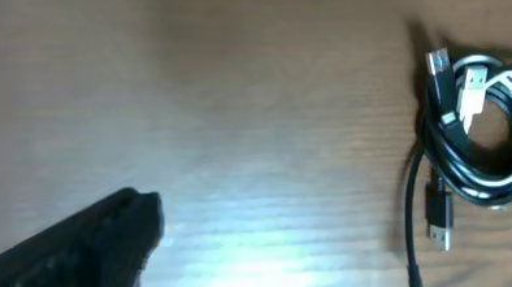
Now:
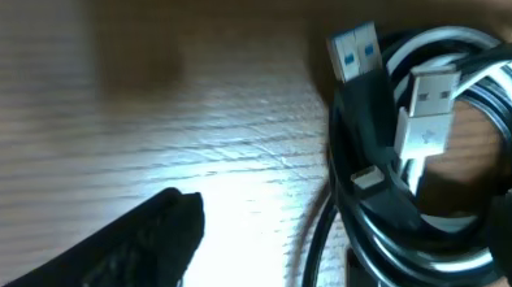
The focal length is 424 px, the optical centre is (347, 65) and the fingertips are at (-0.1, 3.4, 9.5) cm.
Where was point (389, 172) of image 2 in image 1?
[457, 116]
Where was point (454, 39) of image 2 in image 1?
[482, 61]
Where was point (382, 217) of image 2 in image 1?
[453, 144]
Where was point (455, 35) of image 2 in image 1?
[482, 59]
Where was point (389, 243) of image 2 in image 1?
[456, 159]
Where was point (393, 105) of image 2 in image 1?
[452, 89]
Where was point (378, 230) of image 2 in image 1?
[451, 150]
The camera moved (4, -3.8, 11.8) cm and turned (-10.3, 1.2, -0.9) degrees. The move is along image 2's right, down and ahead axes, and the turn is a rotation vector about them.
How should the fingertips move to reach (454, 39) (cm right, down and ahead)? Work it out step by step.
Same point in image 1: (482, 61)
Lens distortion: small
Corrected for the turn = (482, 61) rotated by (10.3, -1.2, 0.9) degrees = (475, -14)
Parallax in y = -14 - 39 = -53 px
Pixels from centre = -14 - 65 = -79 px
Depth = (focal length * move down - pixels from centre * move ahead) / parallax = (424 * (-3.8) - (-79) * 11.8) / (-53) = (-1611.2 - (-932.2)) / (-53) = -679 / (-53) = 12.8 cm
Right of the camera = (x - centre x) * depth / focal length = (454 - 347) * 12.8 / 424 = 3.2 cm
Down from the camera = (y - centre y) * depth / focal length = (39 - 65) * 12.8 / 424 = -0.8 cm
Offset = (right, down, depth) - fingertips = (3.2, -0.8, 12.8) - (-0.1, 3.4, 9.5) = (3.3, -4.2, 3.3) cm
If I closed now, would that point be between the fingertips? no
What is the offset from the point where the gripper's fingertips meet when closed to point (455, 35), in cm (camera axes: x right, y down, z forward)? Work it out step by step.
Same point in image 1: (482, 59)
Lens distortion: small
Corrected for the turn = (482, 59) rotated by (10.3, -1.2, 0.9) degrees = (475, -16)
Parallax in y = -16 - 35 = -51 px
Pixels from centre = -16 - 65 = -81 px
Depth = (focal length * move down - pixels from centre * move ahead) / parallax = (424 * (-3.8) - (-81) * 11.8) / (-51) = (-1611.2 - (-955.8)) / (-51) = -655.4 / (-51) = 12.9 cm
Right of the camera = (x - centre x) * depth / focal length = (455 - 347) * 12.9 / 424 = 3.3 cm
Down from the camera = (y - centre y) * depth / focal length = (35 - 65) * 12.9 / 424 = -0.9 cm
Offset = (right, down, depth) - fingertips = (3.3, -0.9, 12.9) - (-0.1, 3.4, 9.5) = (3.4, -4.3, 3.4) cm
If I closed now, would that point be between the fingertips? no
